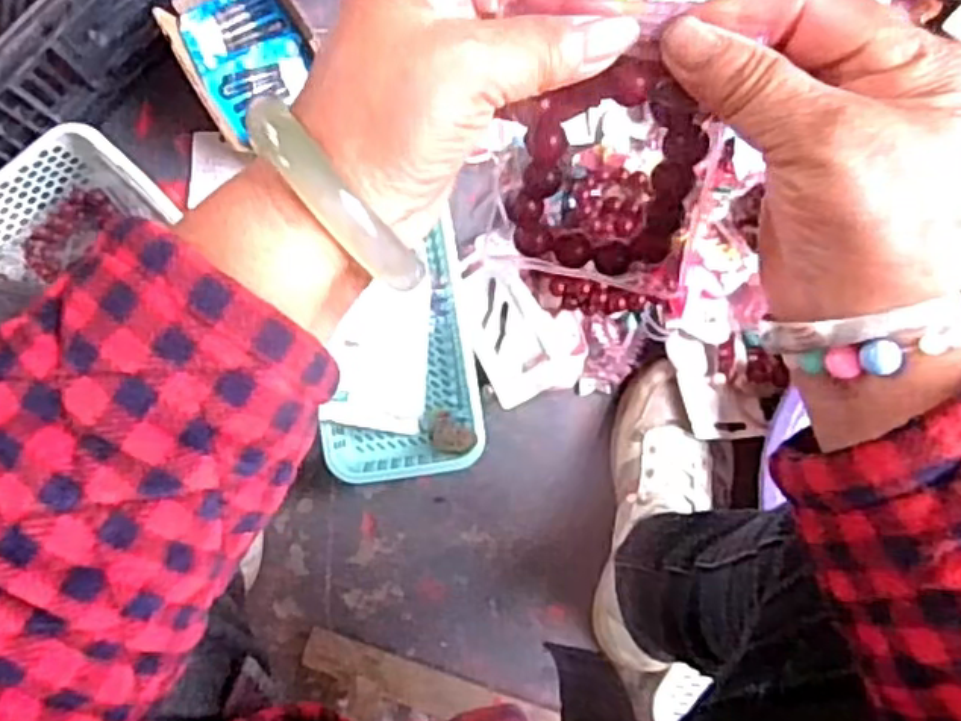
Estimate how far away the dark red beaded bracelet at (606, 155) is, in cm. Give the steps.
Edge pixels: (623, 59), (623, 278)
Physical span ≈ 7.6 cm
Span in the image = 278 − 59 = 219 px
Focal length ≈ 890 px
Distance from the camera = focal length × physical span ÷ span in the image = 890 × 7.6 ÷ 219 = 30.9 cm
